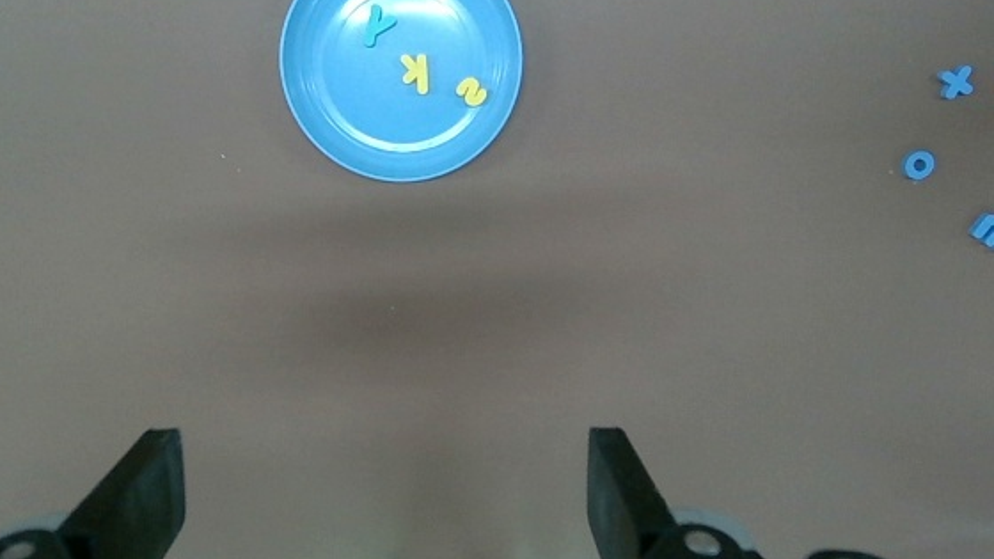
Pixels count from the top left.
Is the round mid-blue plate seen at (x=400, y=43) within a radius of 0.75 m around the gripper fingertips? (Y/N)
Y
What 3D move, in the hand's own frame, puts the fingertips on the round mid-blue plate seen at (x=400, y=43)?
left: 0.016 m, up: 0.142 m, forward: 0.423 m
